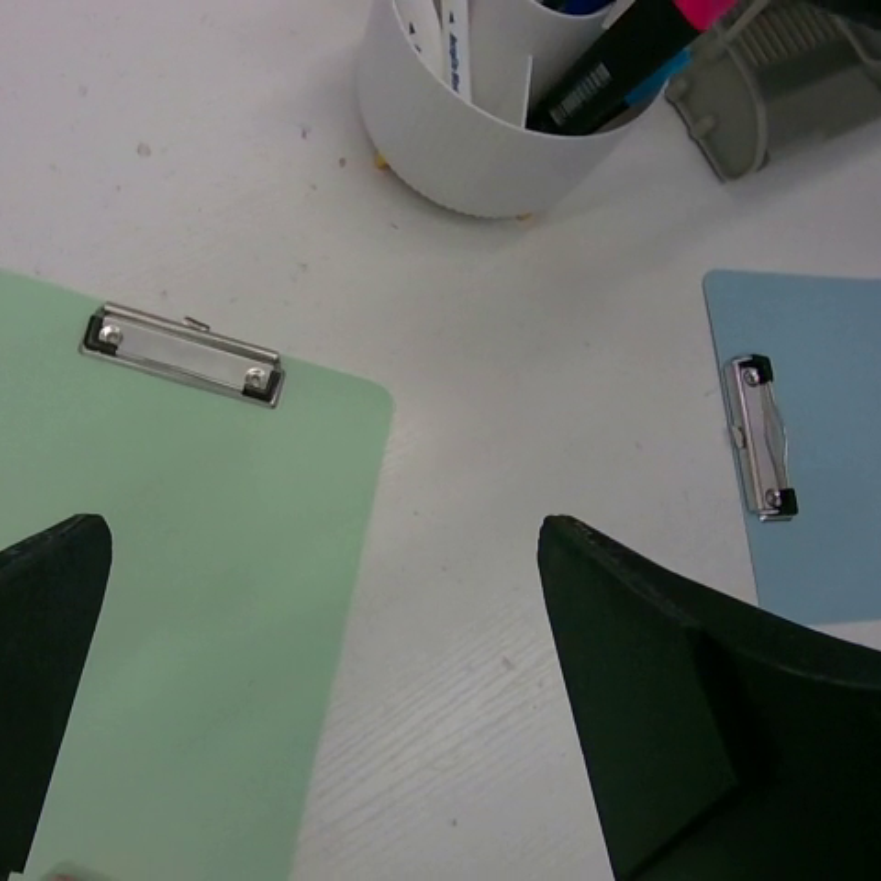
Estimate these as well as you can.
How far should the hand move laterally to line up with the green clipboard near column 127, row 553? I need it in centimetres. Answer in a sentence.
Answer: It comes to 9.7cm to the left.
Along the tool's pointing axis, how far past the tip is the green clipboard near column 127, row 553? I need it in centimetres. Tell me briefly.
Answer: Close to 9.1cm.
